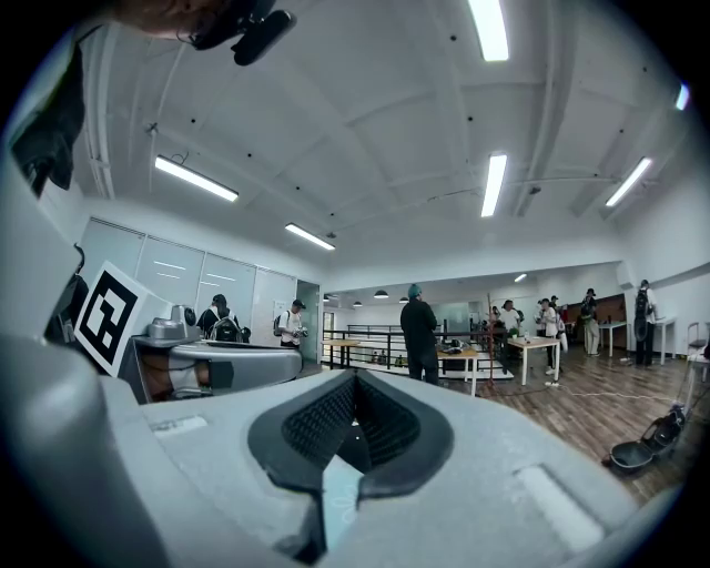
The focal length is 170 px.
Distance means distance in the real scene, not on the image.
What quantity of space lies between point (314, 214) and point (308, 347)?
339.6 centimetres

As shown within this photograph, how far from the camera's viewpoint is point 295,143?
1918mm

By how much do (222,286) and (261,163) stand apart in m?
2.230

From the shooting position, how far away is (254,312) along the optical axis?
303.6 centimetres

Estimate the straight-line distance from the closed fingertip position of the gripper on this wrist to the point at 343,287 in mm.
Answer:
4484

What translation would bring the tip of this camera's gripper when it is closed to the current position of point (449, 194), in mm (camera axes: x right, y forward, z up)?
(1275, 1878, 1307)

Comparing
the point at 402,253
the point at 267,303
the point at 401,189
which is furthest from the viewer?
the point at 402,253

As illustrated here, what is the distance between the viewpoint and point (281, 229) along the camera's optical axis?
12.177ft

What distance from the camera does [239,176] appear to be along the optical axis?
7.351 ft

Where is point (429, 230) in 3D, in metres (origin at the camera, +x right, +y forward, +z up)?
(1.698, 3.686, 1.302)

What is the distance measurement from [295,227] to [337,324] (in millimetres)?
4750

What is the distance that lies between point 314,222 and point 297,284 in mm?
1726

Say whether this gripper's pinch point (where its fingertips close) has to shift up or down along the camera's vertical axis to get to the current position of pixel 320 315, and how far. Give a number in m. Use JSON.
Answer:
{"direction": "down", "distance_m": 0.798}

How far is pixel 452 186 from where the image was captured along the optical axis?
2.602 m

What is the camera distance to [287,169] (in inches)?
93.13

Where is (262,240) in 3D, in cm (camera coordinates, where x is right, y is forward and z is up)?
(-210.9, 331.1, 98.5)

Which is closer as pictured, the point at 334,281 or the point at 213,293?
the point at 213,293

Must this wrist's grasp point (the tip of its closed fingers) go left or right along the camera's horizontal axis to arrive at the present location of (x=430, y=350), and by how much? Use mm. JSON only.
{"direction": "right", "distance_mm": 977}

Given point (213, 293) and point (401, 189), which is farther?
point (401, 189)

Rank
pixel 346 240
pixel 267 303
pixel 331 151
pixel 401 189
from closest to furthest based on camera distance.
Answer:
pixel 331 151 → pixel 401 189 → pixel 267 303 → pixel 346 240

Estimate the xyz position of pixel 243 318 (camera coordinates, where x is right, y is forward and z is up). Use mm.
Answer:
(-2218, 2824, -658)

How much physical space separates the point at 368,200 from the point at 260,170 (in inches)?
83.13

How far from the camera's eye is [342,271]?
4.688m

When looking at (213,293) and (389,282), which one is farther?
(389,282)

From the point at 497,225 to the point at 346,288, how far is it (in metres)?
3.976

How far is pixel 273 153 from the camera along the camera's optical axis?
2030mm

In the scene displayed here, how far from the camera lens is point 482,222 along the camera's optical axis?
3101mm
